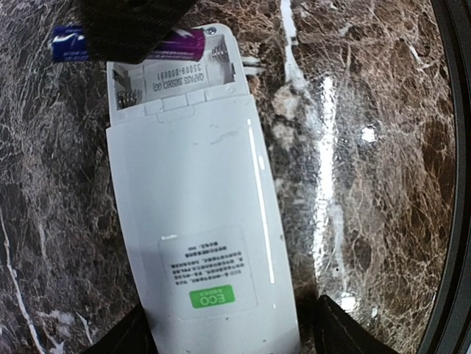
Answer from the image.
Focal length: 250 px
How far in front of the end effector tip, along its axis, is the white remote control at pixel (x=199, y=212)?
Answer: 0.5 cm.
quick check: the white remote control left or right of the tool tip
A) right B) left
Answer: B)
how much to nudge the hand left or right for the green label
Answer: 0.6 cm left.
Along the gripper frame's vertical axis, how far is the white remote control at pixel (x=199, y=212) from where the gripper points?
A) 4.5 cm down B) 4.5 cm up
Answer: B)
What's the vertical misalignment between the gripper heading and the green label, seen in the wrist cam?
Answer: 2.0 cm up.
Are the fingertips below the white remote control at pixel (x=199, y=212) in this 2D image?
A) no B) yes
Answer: B)
